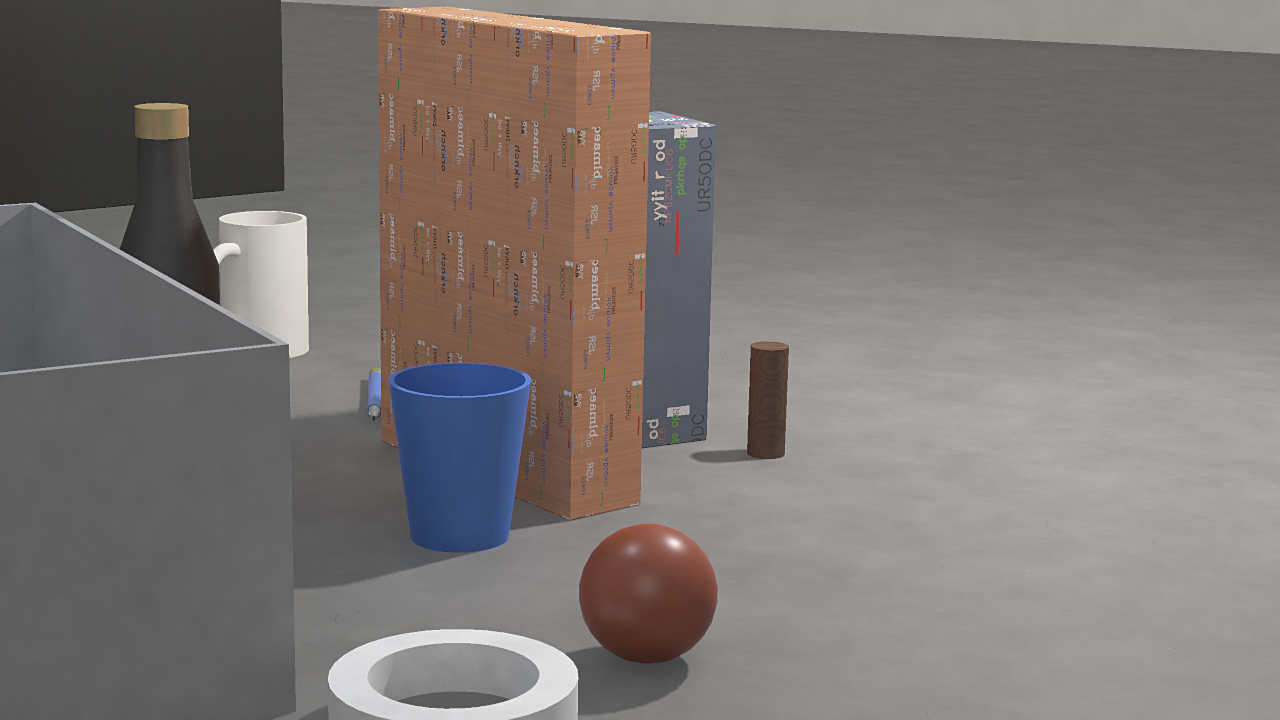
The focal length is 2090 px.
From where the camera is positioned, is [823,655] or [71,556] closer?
[71,556]

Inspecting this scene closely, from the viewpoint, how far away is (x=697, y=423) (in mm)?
1381

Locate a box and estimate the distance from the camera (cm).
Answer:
[521,230], 121.4 cm

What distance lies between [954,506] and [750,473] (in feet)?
0.44

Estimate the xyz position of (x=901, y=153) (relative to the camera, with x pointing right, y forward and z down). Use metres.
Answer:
(0.341, 2.732, -0.270)

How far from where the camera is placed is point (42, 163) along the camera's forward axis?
1.66 metres

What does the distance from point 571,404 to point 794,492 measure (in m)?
0.17

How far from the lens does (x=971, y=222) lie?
223.1 cm

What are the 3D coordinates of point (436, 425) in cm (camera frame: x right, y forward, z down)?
(-11.0, 113.1, 3.5)

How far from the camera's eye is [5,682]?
868 millimetres

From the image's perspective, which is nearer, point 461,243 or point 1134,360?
point 461,243

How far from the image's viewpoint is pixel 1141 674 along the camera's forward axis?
100.6 centimetres

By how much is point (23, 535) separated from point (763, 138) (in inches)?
81.27

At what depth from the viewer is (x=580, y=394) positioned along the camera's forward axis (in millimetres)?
1201

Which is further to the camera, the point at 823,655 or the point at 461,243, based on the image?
the point at 461,243

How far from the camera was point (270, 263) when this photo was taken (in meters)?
1.56

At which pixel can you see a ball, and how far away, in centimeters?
(648, 593), 97.1 centimeters

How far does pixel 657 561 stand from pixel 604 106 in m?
0.31

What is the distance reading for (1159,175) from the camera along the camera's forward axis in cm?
259.1
